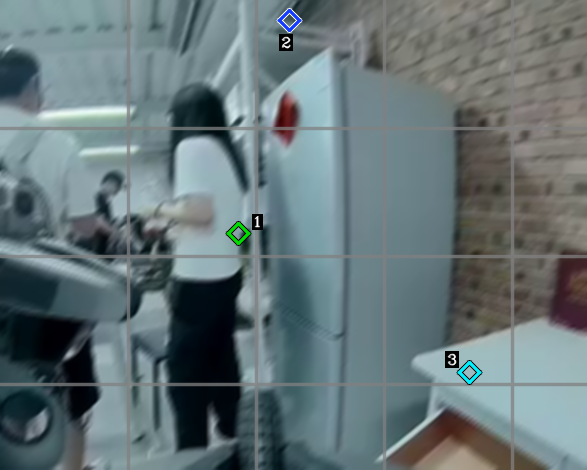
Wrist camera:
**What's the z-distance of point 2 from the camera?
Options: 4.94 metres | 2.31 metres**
2.31 metres

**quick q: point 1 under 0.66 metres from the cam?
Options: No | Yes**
No

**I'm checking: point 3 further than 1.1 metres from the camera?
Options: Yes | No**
No

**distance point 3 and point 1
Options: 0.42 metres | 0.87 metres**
0.87 metres

